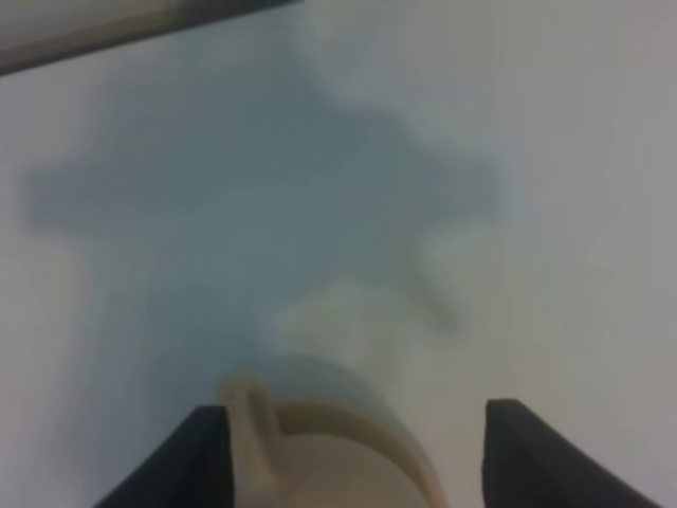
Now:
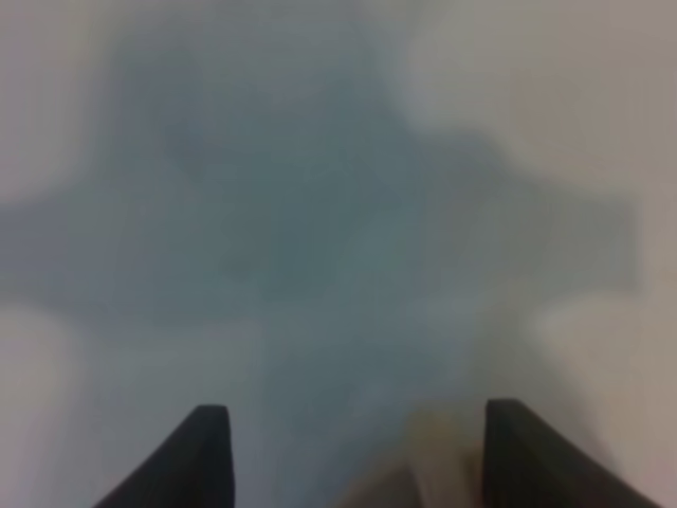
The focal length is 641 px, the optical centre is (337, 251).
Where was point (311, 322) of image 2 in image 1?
[177, 323]
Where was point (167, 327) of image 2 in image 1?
[75, 337]
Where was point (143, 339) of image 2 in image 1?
[58, 347]
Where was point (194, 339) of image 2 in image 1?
[94, 343]
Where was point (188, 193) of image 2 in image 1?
[84, 241]
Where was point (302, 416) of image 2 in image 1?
[174, 390]
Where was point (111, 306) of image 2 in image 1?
[34, 326]
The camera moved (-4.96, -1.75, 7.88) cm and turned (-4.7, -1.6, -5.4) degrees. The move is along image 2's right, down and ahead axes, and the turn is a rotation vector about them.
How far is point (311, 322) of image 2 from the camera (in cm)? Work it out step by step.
Same point in image 1: (177, 323)
Lens distortion: small
With the camera's turn undone = (177, 323) rotated by (4.7, 1.6, 5.4) degrees = (193, 256)
Shift in x = 193 - 311 = -118 px
Pixels from centre = 193 - 337 = -144 px
Depth = (focal length * move right - pixels from centre * move ahead) / shift = (641 * (-4.96) - (-144) * 7.88) / (-118) = (-3179.36 - (-1134.72)) / (-118) = -2044.64 / (-118) = 17.3 cm
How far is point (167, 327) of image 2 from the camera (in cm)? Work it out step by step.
Same point in image 1: (75, 337)
Lens distortion: small
With the camera's turn undone = (75, 337) rotated by (4.7, 1.6, 5.4) degrees = (93, 260)
Shift in x = 93 - 167 = -74 px
Pixels from centre = 93 - 337 = -244 px
Depth = (focal length * move right - pixels from centre * move ahead) / shift = (641 * (-4.96) - (-244) * 7.88) / (-74) = (-3179.36 - (-1922.72)) / (-74) = -1256.64 / (-74) = 17.0 cm
